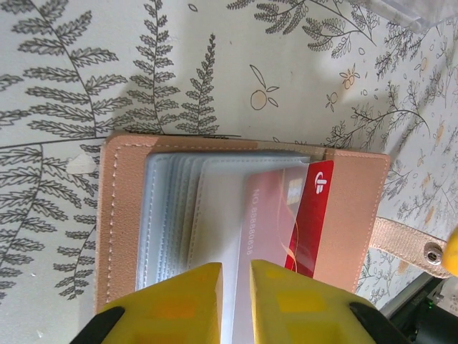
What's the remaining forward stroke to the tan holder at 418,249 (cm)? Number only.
5.6
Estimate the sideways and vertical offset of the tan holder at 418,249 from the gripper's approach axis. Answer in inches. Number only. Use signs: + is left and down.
-4.2, 1.5
